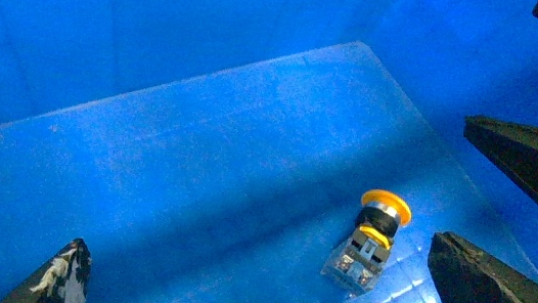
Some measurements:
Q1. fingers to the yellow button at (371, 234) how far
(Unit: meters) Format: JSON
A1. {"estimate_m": 0.214}

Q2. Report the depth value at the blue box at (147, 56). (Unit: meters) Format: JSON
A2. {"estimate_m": 0.313}

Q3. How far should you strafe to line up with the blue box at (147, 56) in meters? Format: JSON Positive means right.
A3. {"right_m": -0.069}

